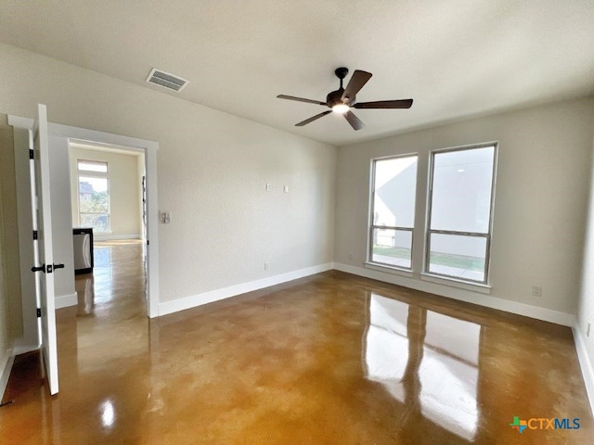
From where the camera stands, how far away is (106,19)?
1.83 meters

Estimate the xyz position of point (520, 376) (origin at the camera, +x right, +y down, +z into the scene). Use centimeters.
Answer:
(191, 132, 210)

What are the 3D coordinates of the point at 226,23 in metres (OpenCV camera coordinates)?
(-0.53, -1.50, 1.86)

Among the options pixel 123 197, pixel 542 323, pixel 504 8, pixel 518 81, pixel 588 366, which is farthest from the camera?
pixel 123 197

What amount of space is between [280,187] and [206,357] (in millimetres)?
2954

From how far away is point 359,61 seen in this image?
89.8 inches

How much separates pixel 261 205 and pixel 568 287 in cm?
430

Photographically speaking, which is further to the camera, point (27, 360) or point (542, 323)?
point (542, 323)

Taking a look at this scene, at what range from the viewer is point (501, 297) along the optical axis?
3539mm

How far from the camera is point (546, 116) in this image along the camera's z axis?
3.16 metres

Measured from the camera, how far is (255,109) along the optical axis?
346 cm

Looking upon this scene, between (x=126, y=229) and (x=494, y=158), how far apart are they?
36.8 feet

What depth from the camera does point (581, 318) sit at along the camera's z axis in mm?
2666

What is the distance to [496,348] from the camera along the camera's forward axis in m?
2.54

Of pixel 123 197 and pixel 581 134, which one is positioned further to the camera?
pixel 123 197

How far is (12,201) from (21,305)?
0.99 metres

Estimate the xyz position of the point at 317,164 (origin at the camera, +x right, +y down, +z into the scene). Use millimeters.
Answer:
(441, -1225, 5195)

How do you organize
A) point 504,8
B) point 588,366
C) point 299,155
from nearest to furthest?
point 504,8
point 588,366
point 299,155

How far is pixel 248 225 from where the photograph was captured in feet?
13.3

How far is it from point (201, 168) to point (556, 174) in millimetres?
4615

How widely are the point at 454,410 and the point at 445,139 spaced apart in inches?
147

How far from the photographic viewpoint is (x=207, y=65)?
240 centimetres
